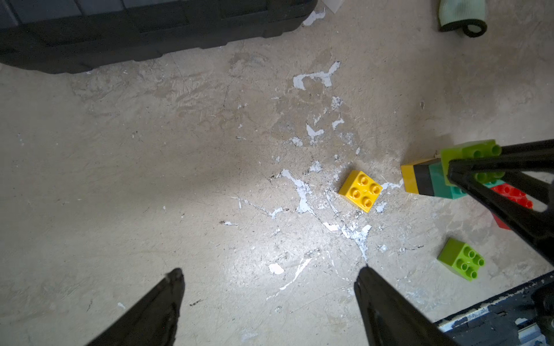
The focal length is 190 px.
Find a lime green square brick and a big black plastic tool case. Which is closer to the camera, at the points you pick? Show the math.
Lime green square brick: pixel (460, 258), depth ≈ 22.7 cm
Big black plastic tool case: pixel (72, 36), depth ≈ 14.3 cm
Compare the depths: 14.3 < 22.7
Closer: big black plastic tool case
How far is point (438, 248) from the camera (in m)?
0.244
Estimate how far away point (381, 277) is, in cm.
8.4
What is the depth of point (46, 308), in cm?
19.3
